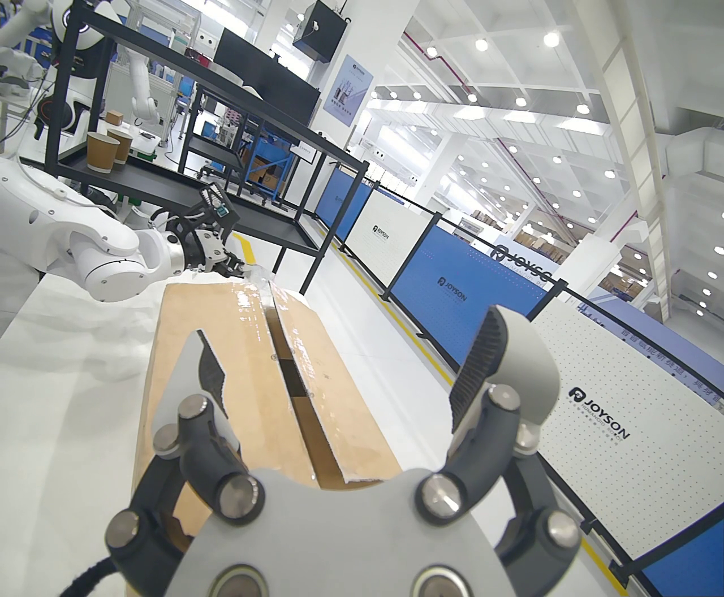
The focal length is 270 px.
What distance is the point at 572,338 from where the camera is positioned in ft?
6.116

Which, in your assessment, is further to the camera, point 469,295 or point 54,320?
point 469,295

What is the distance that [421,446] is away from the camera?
155.0 cm

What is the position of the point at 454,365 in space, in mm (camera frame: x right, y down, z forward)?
(939, 602, 2557)

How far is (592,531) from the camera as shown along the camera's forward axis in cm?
157.3

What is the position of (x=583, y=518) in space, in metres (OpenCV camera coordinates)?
(1.466, 1.362, 1.619)

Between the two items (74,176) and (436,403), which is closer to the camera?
(74,176)

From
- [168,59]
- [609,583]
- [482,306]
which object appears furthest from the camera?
[482,306]

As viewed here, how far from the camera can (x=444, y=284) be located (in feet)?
9.159

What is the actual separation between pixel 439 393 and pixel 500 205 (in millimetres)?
5285

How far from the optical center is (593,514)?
158.4 centimetres

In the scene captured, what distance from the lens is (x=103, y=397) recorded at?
14.20 inches

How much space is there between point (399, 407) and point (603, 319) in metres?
1.525

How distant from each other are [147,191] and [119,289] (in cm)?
44.8

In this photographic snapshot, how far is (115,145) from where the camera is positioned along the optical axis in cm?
64.6

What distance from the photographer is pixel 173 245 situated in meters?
0.425

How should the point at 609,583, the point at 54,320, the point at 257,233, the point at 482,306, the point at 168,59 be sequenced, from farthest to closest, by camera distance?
the point at 482,306
the point at 609,583
the point at 257,233
the point at 168,59
the point at 54,320

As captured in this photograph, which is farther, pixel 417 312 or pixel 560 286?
pixel 417 312

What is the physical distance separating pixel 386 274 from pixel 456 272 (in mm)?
906

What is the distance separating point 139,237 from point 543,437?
8.142 feet

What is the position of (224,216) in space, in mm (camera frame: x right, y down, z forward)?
(-210, -138, 436)

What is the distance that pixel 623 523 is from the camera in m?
1.454

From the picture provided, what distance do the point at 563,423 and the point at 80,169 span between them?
2676mm
